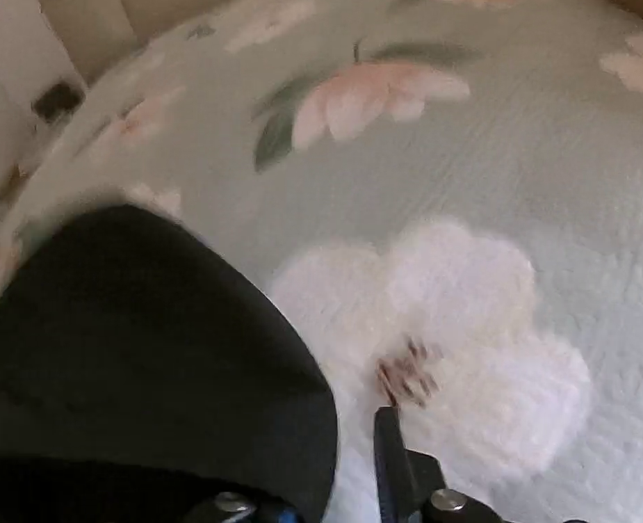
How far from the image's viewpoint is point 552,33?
1.242 ft

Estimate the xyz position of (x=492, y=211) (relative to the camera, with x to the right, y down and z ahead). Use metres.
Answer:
(0.106, -0.033, 0.251)

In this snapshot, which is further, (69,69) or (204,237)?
(69,69)

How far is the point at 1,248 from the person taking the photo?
24.16 inches

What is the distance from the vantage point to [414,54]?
42.8 cm

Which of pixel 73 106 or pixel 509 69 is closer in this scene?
pixel 509 69

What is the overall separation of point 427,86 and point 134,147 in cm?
42.0

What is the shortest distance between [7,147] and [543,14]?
6.135ft

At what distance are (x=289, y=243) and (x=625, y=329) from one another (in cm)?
22.0

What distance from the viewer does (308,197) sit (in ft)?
1.066

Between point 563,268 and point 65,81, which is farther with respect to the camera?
point 65,81

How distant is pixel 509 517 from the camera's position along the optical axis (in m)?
0.142

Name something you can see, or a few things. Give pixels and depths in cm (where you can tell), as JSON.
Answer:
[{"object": "bedspread", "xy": [596, 236], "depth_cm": 21.0}, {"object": "garment", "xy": [131, 375]}]

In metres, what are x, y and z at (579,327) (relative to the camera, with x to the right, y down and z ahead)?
(0.129, 0.030, 0.183)

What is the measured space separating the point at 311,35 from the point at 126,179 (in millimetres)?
345

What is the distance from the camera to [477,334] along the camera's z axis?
0.203 metres

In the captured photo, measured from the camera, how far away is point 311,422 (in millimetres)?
124

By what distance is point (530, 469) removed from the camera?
0.498 ft
